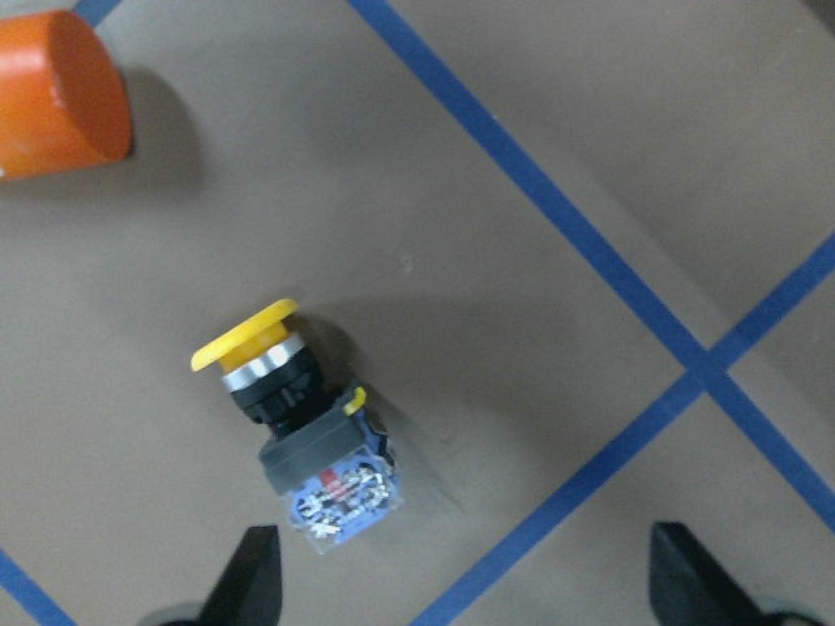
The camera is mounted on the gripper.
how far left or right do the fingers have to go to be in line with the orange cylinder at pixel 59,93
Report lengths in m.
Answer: left by 0.114
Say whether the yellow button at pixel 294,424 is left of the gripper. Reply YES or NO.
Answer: YES
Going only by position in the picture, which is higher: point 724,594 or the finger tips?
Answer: the finger tips
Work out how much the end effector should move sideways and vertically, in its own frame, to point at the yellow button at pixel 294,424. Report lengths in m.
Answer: left by 0.052, then up by 0.020
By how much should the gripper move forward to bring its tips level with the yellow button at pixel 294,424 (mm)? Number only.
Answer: 31
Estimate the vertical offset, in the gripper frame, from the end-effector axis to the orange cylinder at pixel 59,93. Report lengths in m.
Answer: up by 0.119
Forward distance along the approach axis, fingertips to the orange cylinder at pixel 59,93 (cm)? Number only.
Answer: 2.1
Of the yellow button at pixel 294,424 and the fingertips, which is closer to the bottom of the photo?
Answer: the fingertips
